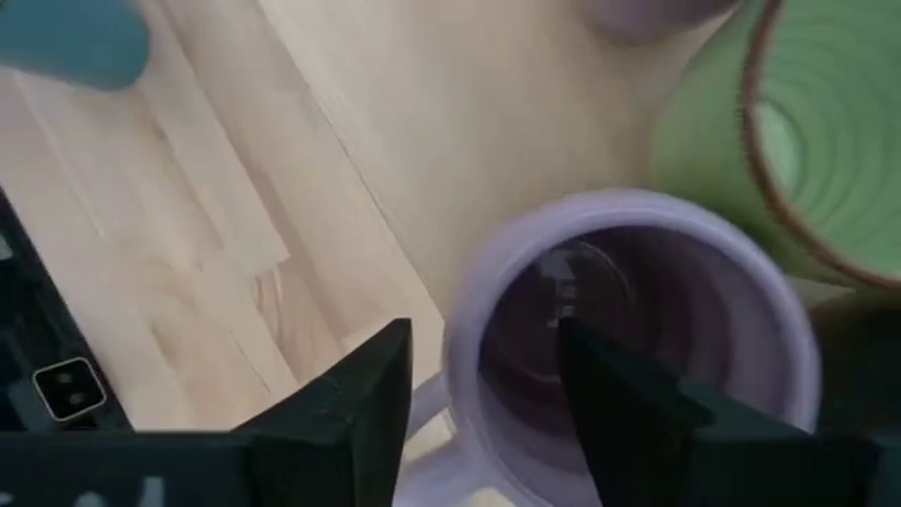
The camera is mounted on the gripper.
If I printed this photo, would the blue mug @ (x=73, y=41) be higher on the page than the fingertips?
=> Yes.
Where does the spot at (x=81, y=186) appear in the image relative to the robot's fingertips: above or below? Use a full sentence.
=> The spot at (x=81, y=186) appears above the robot's fingertips in the image.
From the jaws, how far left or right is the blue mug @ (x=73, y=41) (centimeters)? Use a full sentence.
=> The left/right gap between the gripper fingers and the blue mug @ (x=73, y=41) measures 26.0 centimeters left.
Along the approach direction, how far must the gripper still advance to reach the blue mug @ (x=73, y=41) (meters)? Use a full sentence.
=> In the pointing direction, the distance still to close between the jaws and the blue mug @ (x=73, y=41) is 0.240 meters.
